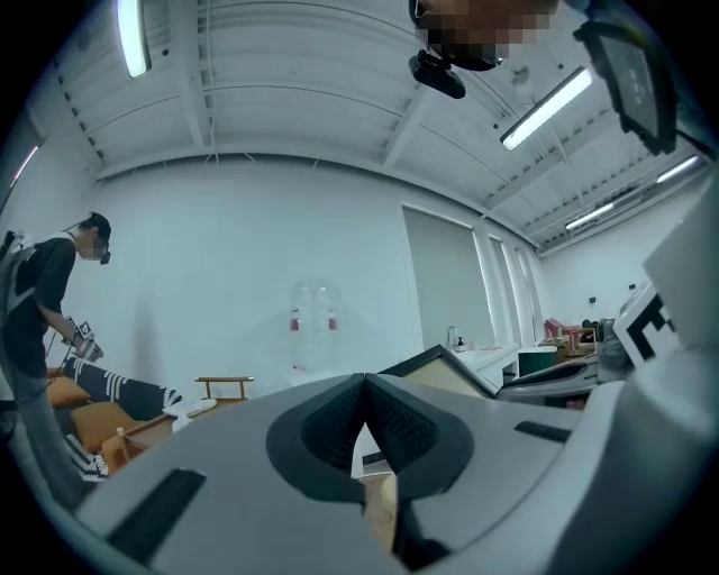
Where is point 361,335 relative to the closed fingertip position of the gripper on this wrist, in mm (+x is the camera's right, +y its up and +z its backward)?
(-10, -281, -1083)

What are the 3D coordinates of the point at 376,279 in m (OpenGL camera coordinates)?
(0.124, 0.077, -1.359)

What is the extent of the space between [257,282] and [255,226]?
46.0cm

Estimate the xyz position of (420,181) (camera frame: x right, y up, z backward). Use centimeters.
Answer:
(68.2, 124.1, -171.3)

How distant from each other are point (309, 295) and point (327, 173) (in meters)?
1.39

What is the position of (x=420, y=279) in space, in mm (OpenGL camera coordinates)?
(566, 92, -1573)

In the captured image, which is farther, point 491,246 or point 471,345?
point 491,246

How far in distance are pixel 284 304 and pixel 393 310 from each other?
2.678ft

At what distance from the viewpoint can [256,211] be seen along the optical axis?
3.849ft

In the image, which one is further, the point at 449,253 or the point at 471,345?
the point at 449,253

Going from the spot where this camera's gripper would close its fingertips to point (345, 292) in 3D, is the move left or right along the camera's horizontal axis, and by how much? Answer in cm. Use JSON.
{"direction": "left", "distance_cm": 12.6}

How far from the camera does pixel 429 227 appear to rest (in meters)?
1.87

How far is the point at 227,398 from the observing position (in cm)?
79.6

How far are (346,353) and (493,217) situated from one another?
9.843 feet

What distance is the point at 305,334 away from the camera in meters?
0.76

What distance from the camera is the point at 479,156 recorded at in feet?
4.76

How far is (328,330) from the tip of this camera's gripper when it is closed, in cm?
72.1

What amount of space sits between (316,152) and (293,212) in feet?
2.28

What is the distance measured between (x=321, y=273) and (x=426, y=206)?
5.132ft

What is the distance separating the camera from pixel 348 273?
1.29m

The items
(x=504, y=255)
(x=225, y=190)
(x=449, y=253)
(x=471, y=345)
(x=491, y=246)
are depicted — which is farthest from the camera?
(x=504, y=255)

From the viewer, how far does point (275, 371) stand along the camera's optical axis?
95.4cm

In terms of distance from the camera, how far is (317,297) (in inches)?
32.92

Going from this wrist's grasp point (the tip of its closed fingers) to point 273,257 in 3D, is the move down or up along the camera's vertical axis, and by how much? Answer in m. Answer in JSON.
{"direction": "up", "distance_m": 0.276}

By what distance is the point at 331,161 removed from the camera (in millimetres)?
1450

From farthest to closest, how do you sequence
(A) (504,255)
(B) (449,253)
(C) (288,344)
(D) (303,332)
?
1. (A) (504,255)
2. (B) (449,253)
3. (C) (288,344)
4. (D) (303,332)

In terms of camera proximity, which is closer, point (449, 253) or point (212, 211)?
point (212, 211)
